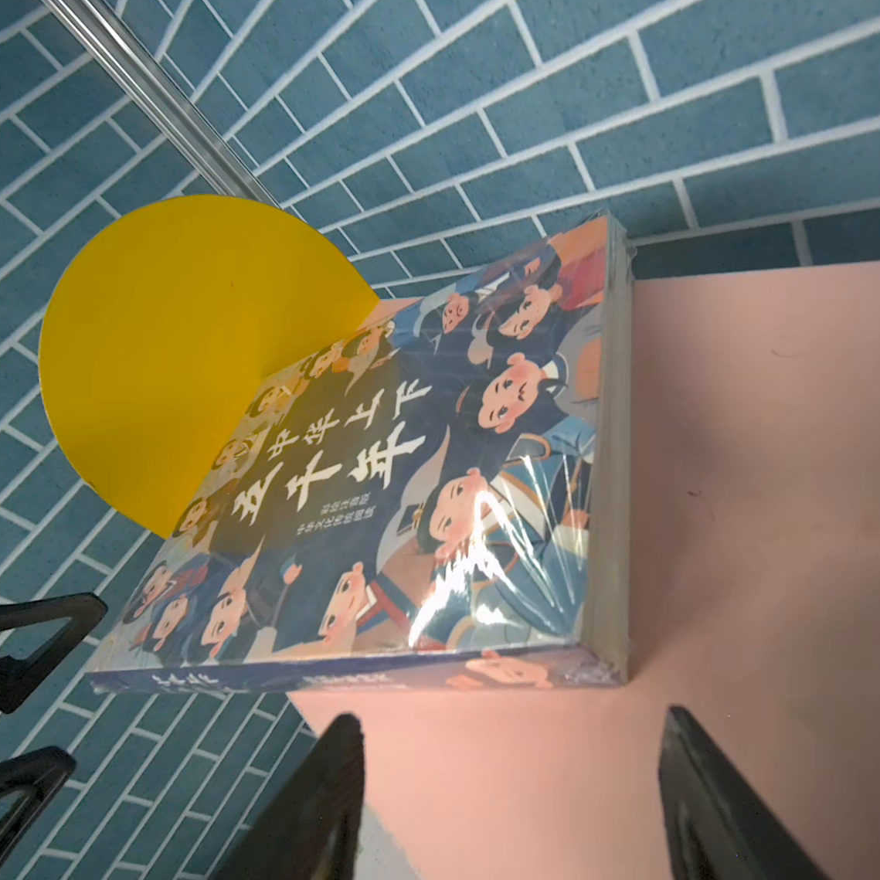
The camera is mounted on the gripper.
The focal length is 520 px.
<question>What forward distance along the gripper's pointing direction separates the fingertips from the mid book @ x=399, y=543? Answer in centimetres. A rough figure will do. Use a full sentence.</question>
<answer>The remaining forward travel before the fingers are even with the mid book @ x=399, y=543 is 7 cm.</answer>
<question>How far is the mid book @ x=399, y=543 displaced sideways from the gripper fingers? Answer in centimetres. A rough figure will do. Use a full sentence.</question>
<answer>In the left-right direction, the mid book @ x=399, y=543 is displaced from the claw by 3 cm to the left.</answer>
